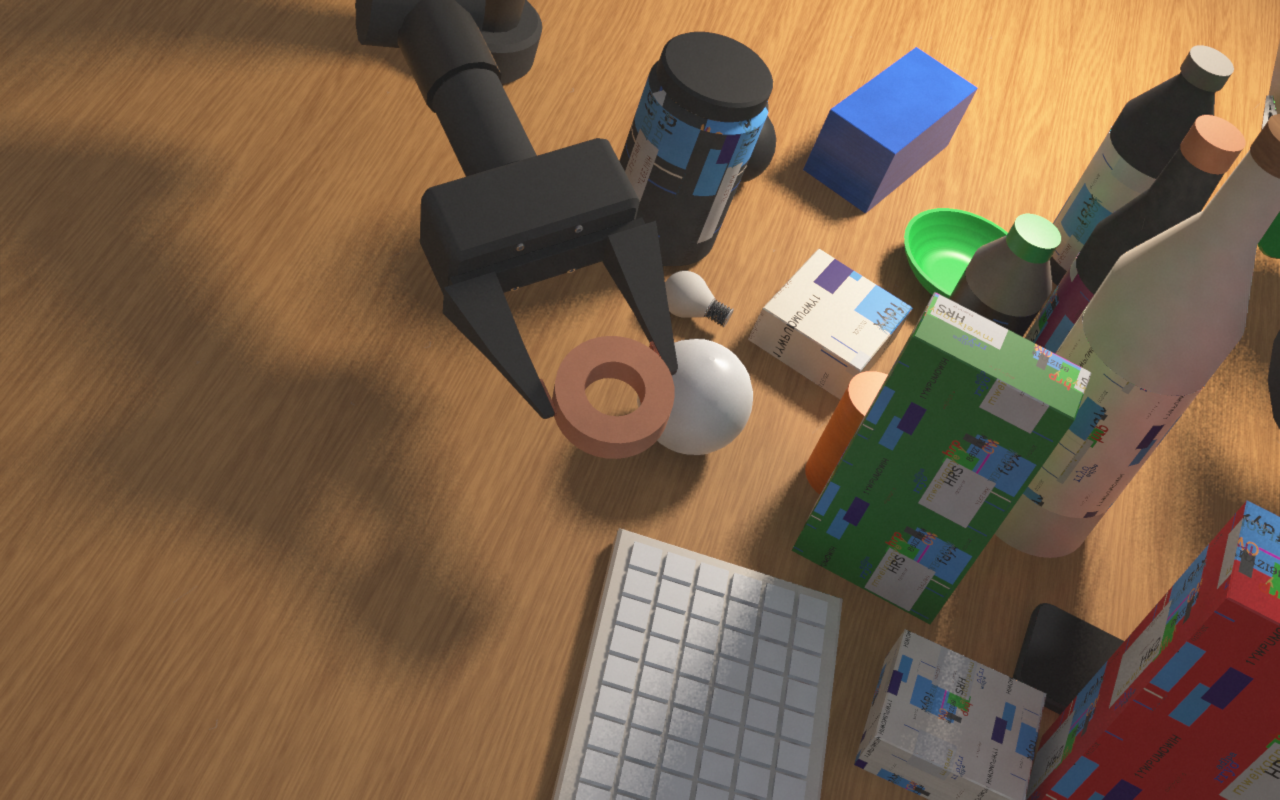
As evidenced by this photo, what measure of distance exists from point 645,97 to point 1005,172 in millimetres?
361

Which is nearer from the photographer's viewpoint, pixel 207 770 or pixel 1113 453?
pixel 207 770

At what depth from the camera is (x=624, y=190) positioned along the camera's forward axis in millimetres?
906

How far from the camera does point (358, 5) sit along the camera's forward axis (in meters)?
0.989

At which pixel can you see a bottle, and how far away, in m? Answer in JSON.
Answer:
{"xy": [1150, 352], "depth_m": 0.878}

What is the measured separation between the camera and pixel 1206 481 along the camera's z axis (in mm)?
1087

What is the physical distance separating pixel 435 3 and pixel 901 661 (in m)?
0.448

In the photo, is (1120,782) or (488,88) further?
(488,88)

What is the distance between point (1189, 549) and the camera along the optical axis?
104.2 centimetres

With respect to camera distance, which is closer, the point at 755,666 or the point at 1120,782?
the point at 1120,782

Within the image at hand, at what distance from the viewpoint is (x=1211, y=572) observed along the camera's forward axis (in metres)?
0.758

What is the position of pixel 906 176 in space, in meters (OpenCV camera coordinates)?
(0.192, -0.161, 1.206)

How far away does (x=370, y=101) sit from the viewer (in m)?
1.112

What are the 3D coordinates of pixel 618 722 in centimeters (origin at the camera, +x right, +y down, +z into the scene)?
(-1.1, 16.0, 83.2)

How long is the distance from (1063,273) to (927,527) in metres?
0.345

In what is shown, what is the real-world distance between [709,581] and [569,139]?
1.229 feet

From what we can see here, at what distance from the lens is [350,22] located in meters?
1.161

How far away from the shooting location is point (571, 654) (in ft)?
2.848
